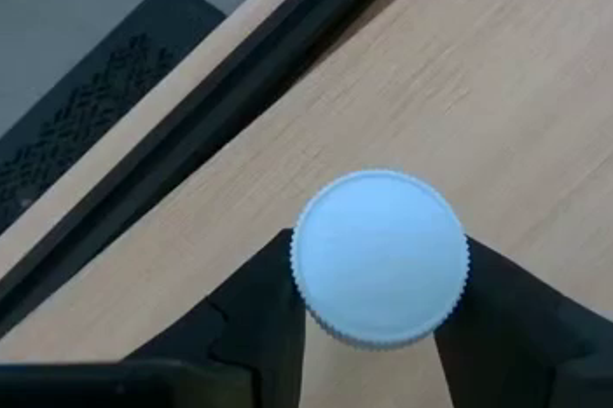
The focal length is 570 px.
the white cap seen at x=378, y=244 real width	1.0 inches.
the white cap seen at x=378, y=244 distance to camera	3.3 inches.
